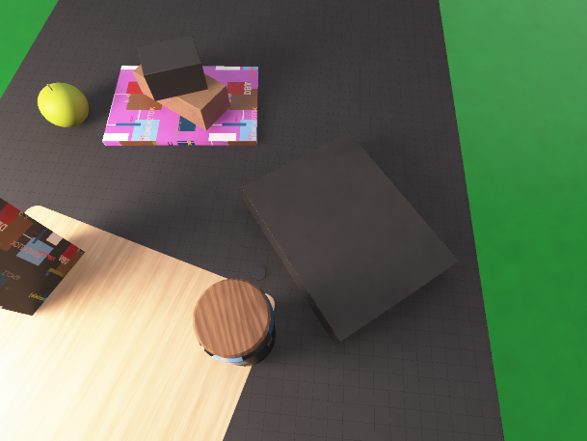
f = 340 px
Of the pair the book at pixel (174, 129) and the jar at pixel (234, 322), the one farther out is the book.
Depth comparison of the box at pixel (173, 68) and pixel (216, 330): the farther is the box at pixel (173, 68).
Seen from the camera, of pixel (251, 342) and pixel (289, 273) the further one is pixel (289, 273).
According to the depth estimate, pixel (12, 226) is 33.6 cm from the camera.
